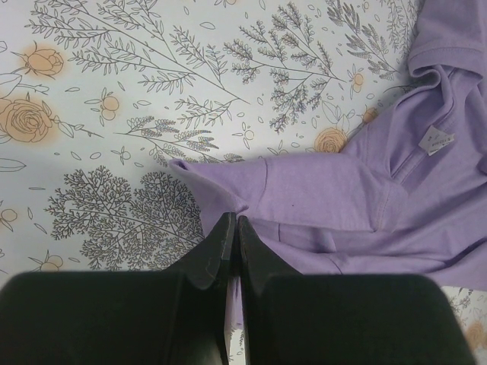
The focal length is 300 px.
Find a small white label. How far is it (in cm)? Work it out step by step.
Position in the image: (435, 140)
Edge pixels: (427, 131), (443, 146)
Size in pixels = sqrt((443 - 427)**2 + (146 - 131)**2) = 22 px
Actual size ~ 2.0 cm
Depth = focal length * actual size / size in pixels = 300 * 2.0 / 22 = 27.3 cm
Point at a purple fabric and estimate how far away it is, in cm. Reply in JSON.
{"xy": [379, 207], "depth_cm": 26.9}
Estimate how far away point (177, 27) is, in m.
0.215
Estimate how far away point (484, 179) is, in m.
0.347
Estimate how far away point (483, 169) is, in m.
0.345
